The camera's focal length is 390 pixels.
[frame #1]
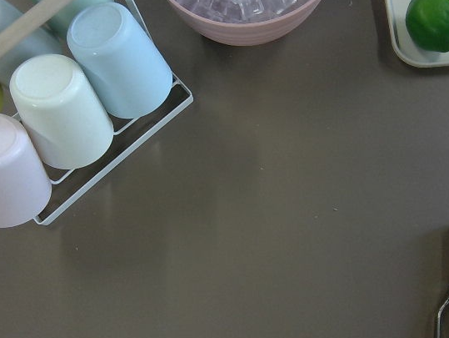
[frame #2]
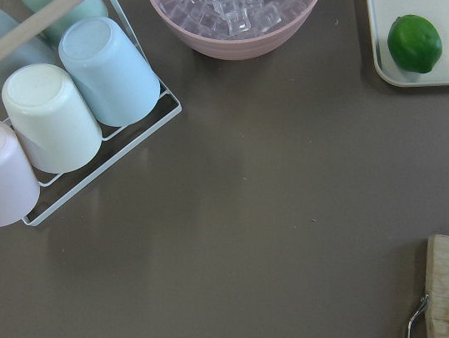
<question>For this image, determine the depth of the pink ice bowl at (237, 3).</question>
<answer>about 437 millimeters</answer>
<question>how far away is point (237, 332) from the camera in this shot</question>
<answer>about 412 millimeters</answer>
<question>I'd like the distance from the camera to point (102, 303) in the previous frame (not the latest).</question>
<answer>about 427 millimeters</answer>
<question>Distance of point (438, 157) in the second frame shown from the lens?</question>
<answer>about 445 millimeters</answer>
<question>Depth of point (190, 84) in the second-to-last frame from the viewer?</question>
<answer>about 488 millimeters</answer>
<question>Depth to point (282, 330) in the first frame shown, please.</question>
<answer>about 407 millimeters</answer>
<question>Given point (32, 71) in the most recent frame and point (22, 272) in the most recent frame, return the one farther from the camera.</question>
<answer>point (22, 272) in the most recent frame</answer>
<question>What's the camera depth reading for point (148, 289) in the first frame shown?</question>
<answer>about 427 millimeters</answer>
